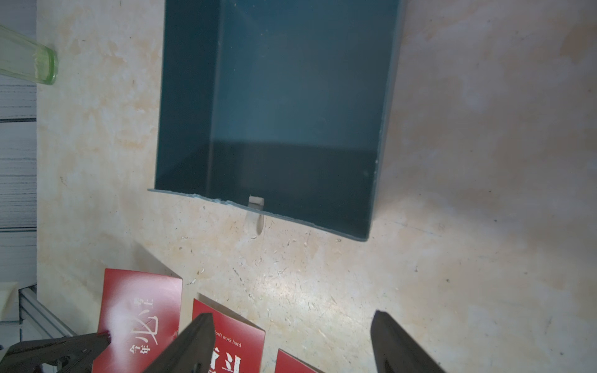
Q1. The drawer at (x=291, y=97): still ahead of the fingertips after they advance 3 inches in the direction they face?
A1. yes

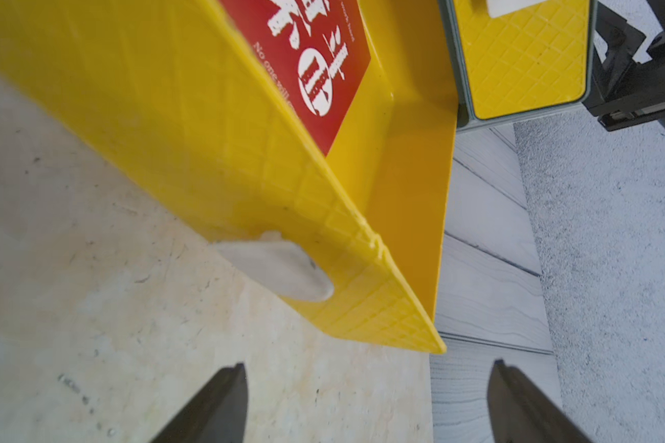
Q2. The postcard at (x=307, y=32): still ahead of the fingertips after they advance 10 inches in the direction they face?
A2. no

